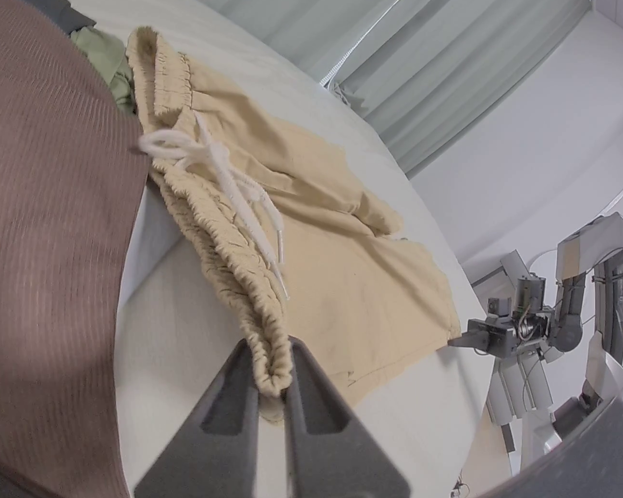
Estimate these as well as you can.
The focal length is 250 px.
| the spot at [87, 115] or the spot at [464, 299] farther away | spot at [464, 299] |
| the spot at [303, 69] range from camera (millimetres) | 1088 |
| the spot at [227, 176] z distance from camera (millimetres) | 121 |
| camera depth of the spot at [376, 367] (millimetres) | 240 |
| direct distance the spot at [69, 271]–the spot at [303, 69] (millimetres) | 1378 |
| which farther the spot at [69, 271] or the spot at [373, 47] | spot at [373, 47] |
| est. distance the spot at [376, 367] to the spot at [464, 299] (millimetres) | 672 |
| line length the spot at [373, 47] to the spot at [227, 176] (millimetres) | 1444 |
